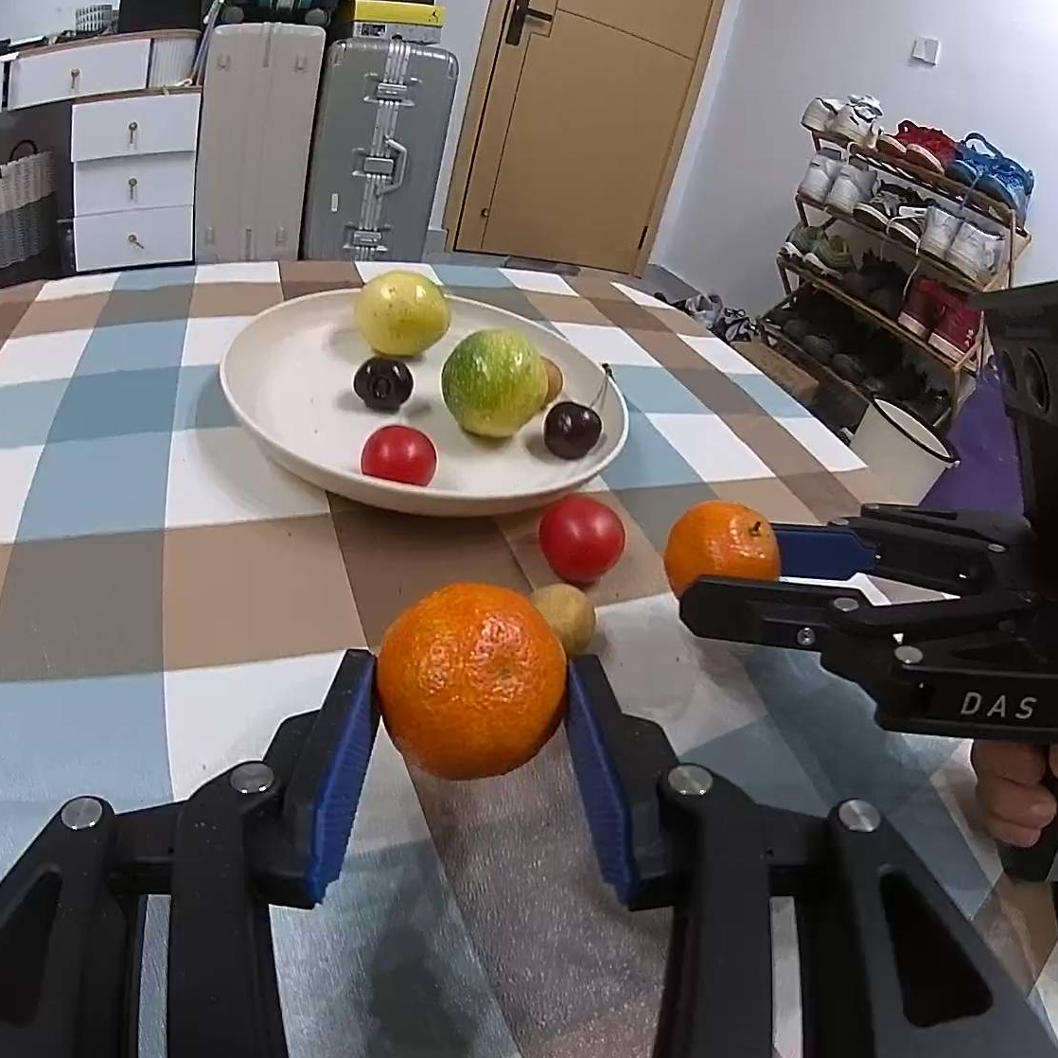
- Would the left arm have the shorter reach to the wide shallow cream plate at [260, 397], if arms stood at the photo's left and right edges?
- yes
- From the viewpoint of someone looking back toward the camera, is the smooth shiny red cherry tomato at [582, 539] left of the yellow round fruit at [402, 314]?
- yes
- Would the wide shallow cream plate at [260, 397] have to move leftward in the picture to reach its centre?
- no
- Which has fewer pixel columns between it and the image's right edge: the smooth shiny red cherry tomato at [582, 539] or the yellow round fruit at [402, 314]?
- the smooth shiny red cherry tomato
